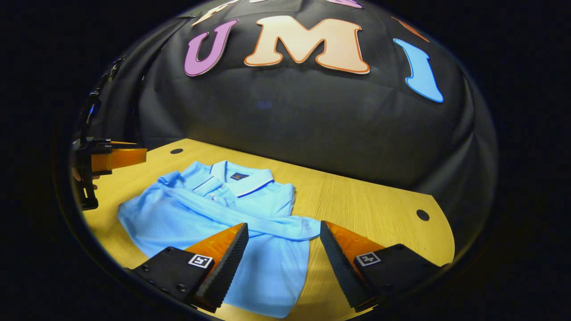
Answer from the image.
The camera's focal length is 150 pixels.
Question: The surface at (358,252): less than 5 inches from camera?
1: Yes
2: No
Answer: 1

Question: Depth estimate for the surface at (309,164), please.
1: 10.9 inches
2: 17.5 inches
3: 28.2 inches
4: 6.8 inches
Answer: 2

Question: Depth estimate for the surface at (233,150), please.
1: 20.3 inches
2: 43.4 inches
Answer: 1

